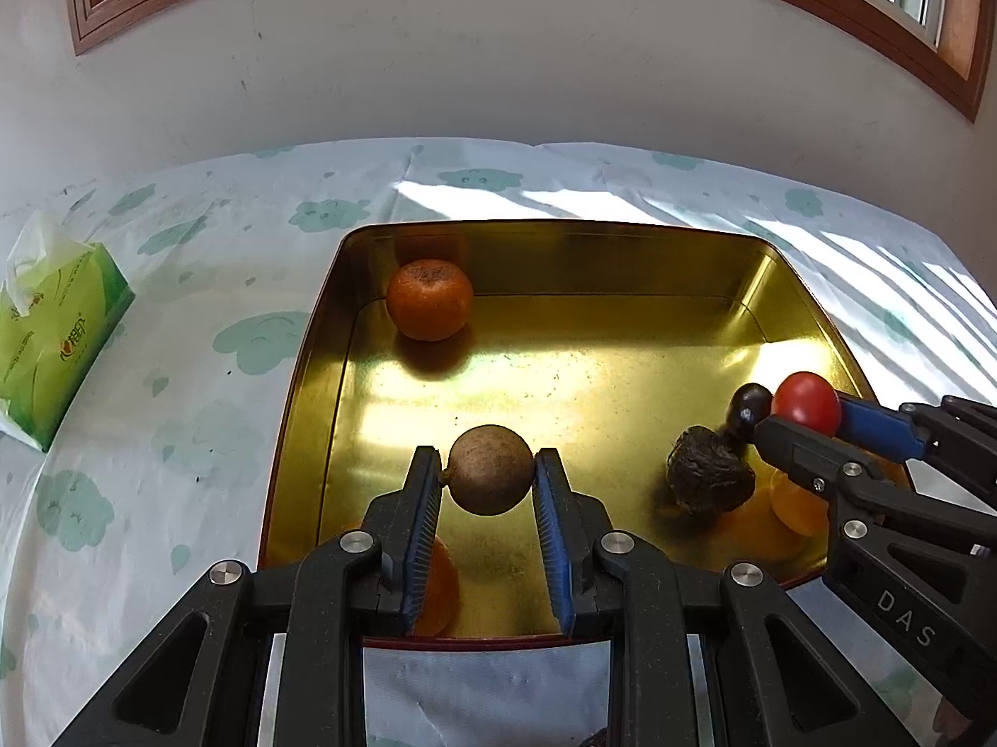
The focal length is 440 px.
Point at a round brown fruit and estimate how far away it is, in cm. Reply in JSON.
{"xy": [491, 459], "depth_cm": 11.0}
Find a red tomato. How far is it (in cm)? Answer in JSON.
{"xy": [806, 398], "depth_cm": 12.6}
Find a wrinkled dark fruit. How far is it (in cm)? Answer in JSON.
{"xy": [708, 478], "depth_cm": 13.9}
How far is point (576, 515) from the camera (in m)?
0.086
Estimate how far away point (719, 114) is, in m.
0.455
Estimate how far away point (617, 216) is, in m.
0.305
